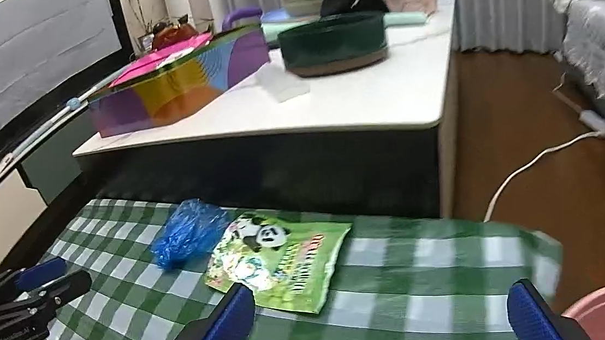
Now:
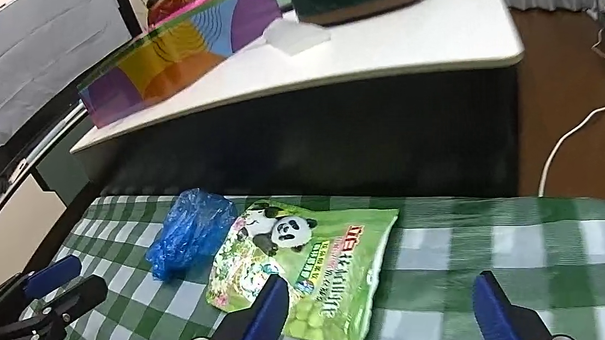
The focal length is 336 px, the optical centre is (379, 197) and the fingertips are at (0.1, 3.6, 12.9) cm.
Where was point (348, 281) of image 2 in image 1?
[312, 270]
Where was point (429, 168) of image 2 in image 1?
[376, 196]
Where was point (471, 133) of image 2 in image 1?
[404, 172]
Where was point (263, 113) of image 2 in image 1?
[251, 145]
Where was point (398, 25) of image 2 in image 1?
[365, 83]
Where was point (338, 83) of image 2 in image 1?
[312, 132]
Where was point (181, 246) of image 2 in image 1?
[184, 242]
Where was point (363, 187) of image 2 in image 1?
[327, 206]
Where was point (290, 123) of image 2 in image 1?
[272, 155]
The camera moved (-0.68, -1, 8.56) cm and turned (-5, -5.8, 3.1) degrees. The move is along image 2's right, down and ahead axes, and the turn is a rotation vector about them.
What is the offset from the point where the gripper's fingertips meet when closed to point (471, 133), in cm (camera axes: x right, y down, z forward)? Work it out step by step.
In image 1: (404, 172)
Lens distortion: too large to triangulate
Estimated depth ≈ 18.7 cm
Right of the camera ≈ 5.3 cm
Down from the camera ≈ -3.7 cm
From the fingertips = (right, down, depth) - fingertips = (5.3, -3.7, 18.7) - (0.1, 3.6, 12.9) = (5.2, -7.3, 5.8) cm
Between the fingers? no
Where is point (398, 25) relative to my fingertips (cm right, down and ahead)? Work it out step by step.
In image 1: (365, 83)
Lens distortion: too large to triangulate
Estimated depth ≈ 23.7 cm
Right of the camera ≈ 1.5 cm
Down from the camera ≈ -13.3 cm
From the fingertips = (right, down, depth) - fingertips = (1.5, -13.3, 23.7) - (0.1, 3.6, 12.9) = (1.4, -16.9, 10.8) cm
Between the fingers? no
